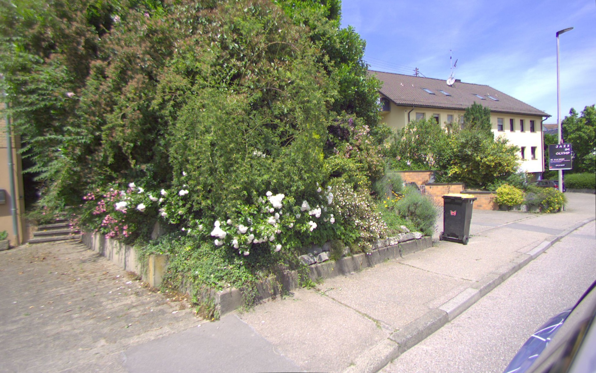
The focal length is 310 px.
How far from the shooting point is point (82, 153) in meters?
5.01

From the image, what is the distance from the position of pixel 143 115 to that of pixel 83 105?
2.40 feet

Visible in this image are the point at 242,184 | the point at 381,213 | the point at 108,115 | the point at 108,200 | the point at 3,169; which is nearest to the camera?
the point at 242,184

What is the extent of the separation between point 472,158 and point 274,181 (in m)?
16.1

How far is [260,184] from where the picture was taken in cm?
395

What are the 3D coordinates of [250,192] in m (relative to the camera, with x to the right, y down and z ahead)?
(-0.51, 0.11, 3.67)

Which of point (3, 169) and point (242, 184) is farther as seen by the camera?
point (3, 169)

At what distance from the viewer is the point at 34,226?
8.63m

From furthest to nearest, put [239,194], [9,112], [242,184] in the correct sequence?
[9,112]
[239,194]
[242,184]

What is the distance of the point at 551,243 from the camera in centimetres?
712

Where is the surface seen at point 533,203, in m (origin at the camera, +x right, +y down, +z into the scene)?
(11.28, 0.94, 14.52)

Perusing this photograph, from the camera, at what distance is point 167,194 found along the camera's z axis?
4.13 m

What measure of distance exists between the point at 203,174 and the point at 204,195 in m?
0.37

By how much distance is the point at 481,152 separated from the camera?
16019mm

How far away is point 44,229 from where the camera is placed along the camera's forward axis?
28.6ft

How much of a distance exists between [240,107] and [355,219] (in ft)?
8.08

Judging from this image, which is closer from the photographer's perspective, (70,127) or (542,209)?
(70,127)

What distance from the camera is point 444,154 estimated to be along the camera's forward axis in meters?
17.6

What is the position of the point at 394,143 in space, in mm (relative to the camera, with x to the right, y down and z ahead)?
(7249, -2766, 22332)

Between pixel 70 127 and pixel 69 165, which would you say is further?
pixel 69 165

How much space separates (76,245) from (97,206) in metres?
3.89

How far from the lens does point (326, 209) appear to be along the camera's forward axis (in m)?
4.96

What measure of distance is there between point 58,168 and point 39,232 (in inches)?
179
